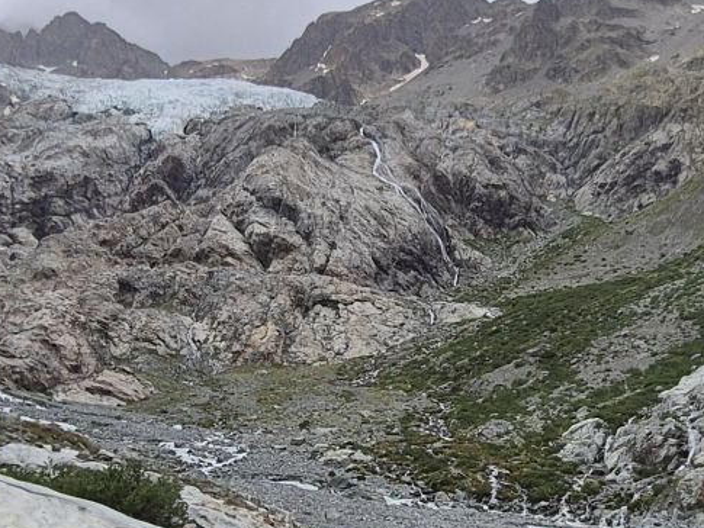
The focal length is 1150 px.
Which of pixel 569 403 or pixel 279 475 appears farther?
pixel 569 403

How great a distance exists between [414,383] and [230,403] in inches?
434

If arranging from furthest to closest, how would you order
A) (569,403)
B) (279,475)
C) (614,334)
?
(614,334), (569,403), (279,475)

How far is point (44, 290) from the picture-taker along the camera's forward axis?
82988mm

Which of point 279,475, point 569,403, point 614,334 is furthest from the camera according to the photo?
point 614,334

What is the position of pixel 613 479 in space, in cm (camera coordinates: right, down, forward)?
(967, 787, 4113)

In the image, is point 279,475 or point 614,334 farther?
point 614,334

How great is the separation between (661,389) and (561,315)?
83.1ft

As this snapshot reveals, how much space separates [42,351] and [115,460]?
4305 cm

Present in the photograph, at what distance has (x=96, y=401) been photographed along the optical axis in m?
64.5

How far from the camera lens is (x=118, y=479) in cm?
1872

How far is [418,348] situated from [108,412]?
2405 centimetres

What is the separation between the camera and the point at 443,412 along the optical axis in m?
59.5

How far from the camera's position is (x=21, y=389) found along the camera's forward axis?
206 ft

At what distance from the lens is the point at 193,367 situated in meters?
77.0

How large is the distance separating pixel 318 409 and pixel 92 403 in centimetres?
1210

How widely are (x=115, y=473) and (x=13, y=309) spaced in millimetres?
61209

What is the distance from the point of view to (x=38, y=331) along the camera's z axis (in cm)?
7246

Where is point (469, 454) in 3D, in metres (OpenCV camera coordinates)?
(4.96, 7.73, 46.45)

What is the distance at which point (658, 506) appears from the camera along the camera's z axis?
120 ft

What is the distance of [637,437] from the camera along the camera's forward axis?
43107mm

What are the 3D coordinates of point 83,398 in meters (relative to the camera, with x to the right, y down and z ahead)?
(-13.97, 7.21, 64.43)
